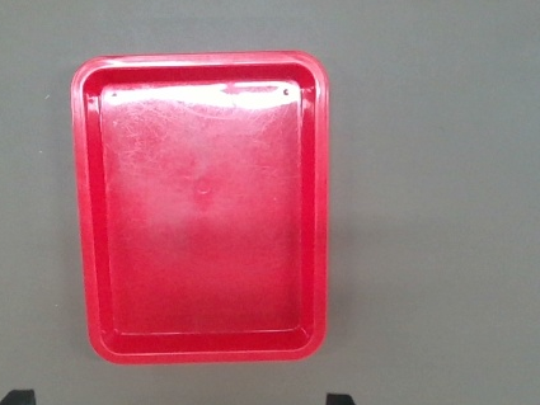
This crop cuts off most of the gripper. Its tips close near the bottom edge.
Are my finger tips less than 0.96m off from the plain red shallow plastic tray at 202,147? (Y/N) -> Y
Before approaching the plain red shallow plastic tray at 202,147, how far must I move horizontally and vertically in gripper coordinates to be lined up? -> left: 0.002m and up: 0.100m
